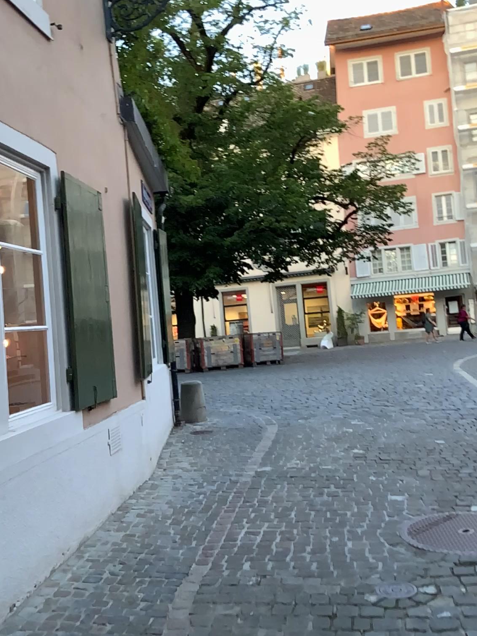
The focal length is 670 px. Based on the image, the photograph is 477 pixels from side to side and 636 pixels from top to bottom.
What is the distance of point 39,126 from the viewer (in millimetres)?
3955

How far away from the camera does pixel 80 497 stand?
163 inches

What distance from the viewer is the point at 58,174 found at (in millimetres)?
4175

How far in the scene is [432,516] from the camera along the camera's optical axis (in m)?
4.05

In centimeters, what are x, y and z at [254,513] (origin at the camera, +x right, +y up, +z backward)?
(11, -126, -442)

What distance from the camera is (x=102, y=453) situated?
4.58 m

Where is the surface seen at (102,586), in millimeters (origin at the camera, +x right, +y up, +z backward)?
(-675, -1332, -3408)

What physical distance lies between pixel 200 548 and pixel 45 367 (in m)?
1.36

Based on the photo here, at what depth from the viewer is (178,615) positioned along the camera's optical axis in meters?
3.11

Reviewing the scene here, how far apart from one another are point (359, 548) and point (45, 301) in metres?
2.25

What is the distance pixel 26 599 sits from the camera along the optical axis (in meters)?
3.27

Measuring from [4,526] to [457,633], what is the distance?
2011 millimetres

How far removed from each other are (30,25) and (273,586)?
11.1 ft

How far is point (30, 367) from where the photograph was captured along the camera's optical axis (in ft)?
12.3

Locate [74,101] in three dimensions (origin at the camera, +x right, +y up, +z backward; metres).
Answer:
(-1.15, 1.51, -4.63)

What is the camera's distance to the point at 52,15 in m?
4.26
